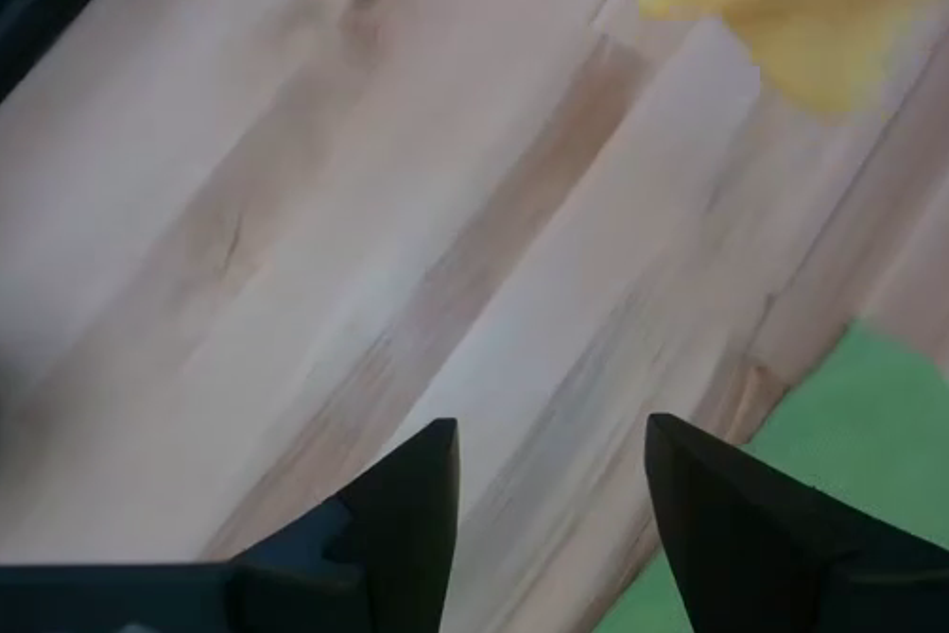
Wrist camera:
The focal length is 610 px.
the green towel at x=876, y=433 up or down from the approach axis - down
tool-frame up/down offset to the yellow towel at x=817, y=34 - 9.1 cm up
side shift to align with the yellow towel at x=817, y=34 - 13.7 cm right
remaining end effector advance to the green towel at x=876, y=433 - 12.4 cm
